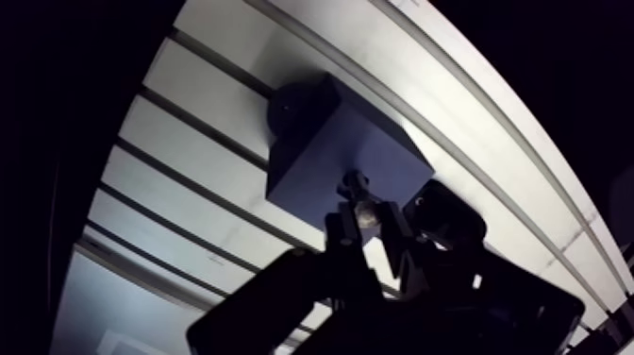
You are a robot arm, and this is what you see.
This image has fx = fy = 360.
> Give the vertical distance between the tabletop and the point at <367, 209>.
4.3 inches.
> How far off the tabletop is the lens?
10.0 inches.
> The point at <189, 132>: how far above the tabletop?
0.0 inches.
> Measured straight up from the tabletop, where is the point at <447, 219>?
1.1 inches.
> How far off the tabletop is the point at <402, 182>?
2.8 inches.
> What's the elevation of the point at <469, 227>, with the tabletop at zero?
0.9 inches.
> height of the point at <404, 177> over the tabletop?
2.8 inches.
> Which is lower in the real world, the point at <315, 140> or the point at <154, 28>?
The point at <154, 28>.
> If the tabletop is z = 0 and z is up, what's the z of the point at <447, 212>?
0.8 inches.
